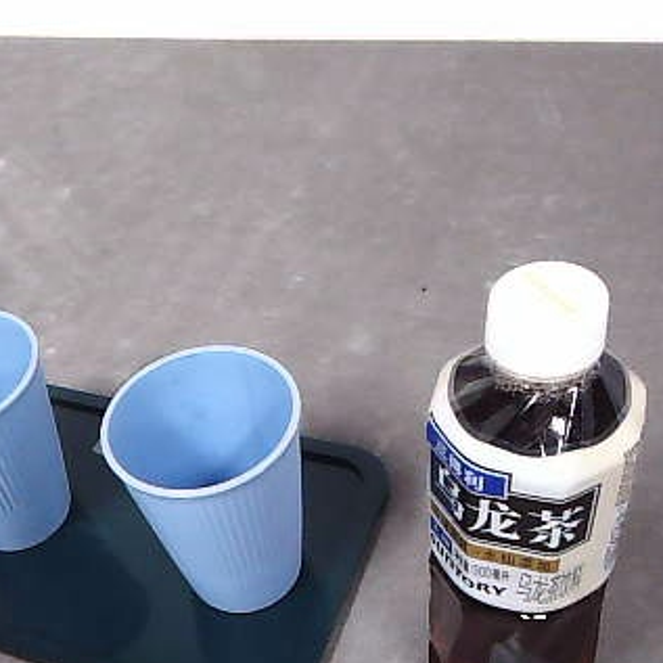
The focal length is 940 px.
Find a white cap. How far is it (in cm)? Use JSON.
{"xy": [549, 304], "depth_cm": 24.9}
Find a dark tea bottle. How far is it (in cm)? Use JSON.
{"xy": [536, 423], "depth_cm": 26.3}
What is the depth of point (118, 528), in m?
0.487
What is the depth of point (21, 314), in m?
0.621
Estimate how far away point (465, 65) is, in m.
0.709
